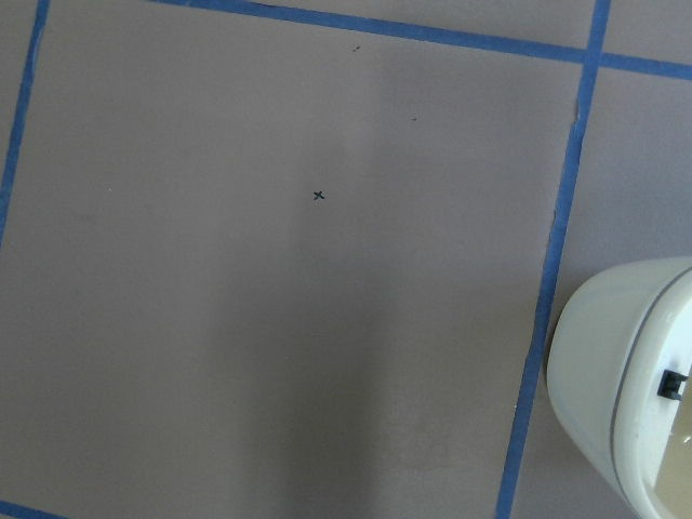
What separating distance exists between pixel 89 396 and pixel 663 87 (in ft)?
1.521

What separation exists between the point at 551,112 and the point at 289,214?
196 mm

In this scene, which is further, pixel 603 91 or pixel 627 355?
pixel 603 91

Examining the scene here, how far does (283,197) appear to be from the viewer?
0.361 m

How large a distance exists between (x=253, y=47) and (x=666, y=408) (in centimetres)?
33.4

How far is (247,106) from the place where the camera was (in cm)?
36.3

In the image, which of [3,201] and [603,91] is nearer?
[603,91]

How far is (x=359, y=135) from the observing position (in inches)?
14.01

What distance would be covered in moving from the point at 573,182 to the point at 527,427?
0.172 meters

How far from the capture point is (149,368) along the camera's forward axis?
36.9 centimetres

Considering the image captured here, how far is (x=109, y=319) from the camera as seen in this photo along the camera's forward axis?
0.372m

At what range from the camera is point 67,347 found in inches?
14.76

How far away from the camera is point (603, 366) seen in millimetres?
235

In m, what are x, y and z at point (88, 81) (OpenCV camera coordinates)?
(-0.195, -0.132, 0.375)

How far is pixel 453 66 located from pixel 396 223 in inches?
4.59

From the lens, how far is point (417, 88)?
0.352 meters

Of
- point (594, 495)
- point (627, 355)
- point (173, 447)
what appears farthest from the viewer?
point (173, 447)

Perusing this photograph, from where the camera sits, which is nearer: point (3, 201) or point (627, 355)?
point (627, 355)

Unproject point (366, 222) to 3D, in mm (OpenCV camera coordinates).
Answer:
(13, -25, 355)

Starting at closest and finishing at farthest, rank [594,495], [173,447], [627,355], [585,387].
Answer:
[627,355]
[585,387]
[594,495]
[173,447]

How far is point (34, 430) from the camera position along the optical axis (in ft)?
1.237

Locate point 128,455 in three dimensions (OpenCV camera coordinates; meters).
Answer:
(-0.162, 0.147, 0.370)

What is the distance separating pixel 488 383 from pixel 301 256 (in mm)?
158
